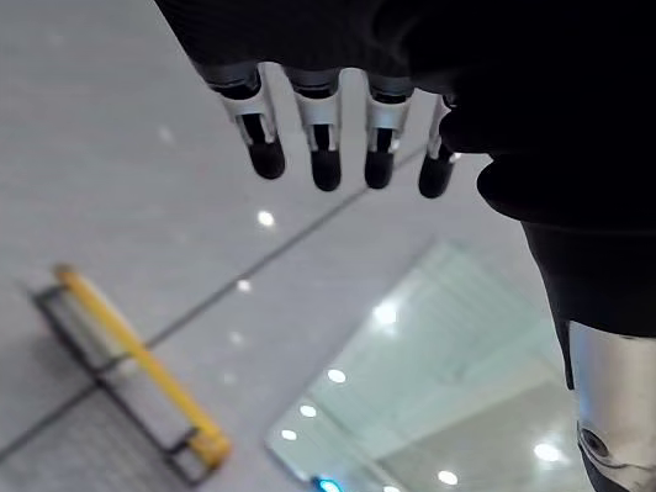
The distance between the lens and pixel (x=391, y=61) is 3 inches.
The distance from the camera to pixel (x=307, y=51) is 3 inches.
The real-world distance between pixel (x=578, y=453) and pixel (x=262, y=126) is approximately 29 inches.
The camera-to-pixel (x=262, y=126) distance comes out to 7 inches.
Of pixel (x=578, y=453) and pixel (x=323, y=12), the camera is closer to pixel (x=323, y=12).
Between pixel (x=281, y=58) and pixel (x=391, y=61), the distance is 1 inch.
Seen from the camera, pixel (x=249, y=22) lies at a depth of 3 inches.
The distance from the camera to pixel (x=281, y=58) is 3 inches.
